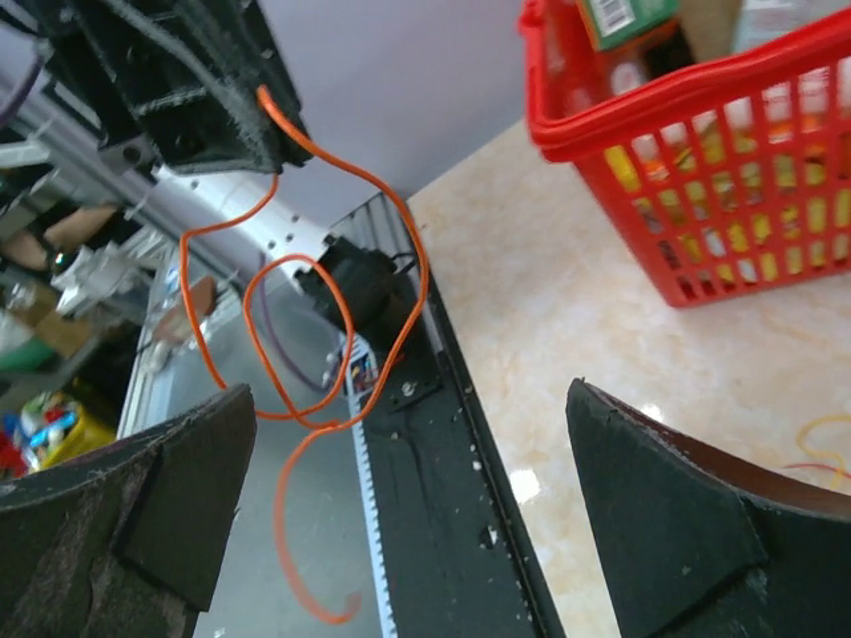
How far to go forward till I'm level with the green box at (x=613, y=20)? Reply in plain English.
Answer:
That'd be 0.375 metres.
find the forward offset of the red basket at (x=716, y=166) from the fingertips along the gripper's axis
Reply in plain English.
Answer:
0.183 metres from the fingertips.
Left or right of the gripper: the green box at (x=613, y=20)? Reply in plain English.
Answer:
From what I can see, right.
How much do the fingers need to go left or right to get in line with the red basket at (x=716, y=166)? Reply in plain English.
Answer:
Just about 0.174 metres to the right.
